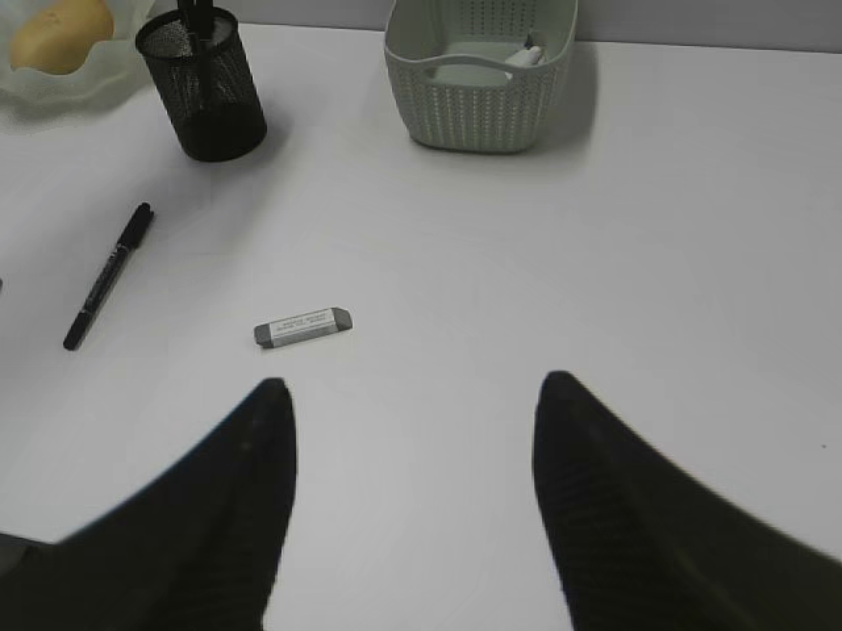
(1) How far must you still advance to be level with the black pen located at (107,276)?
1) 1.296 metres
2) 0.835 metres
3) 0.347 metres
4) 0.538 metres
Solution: 3
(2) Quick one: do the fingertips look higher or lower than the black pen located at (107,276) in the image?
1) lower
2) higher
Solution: 1
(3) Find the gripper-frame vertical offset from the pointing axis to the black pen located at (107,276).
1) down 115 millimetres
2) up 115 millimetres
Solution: 1
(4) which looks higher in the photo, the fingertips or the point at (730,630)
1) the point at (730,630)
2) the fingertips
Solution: 2
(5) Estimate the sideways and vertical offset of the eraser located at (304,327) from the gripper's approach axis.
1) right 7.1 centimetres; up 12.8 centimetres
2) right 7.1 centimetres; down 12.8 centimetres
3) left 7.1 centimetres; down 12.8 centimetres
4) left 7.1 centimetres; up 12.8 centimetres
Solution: 3
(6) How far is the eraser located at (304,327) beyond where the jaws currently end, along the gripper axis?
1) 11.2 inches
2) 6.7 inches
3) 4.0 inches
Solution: 1
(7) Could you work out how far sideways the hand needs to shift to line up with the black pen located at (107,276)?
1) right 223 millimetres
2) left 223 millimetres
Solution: 2
